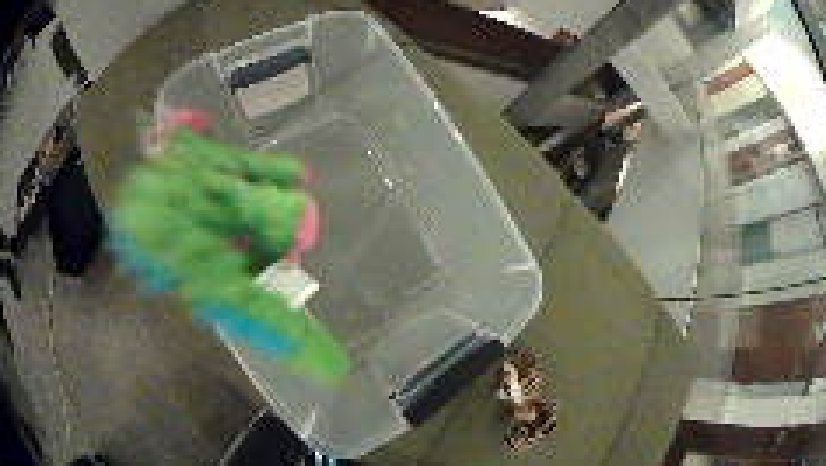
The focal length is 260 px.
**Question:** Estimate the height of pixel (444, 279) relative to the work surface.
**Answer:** 0.017 m

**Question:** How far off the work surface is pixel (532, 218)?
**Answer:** 0.000 m

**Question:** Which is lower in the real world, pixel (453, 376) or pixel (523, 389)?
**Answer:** pixel (523, 389)

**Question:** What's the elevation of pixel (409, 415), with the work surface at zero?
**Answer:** 0.199 m

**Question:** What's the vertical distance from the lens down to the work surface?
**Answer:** 0.436 m

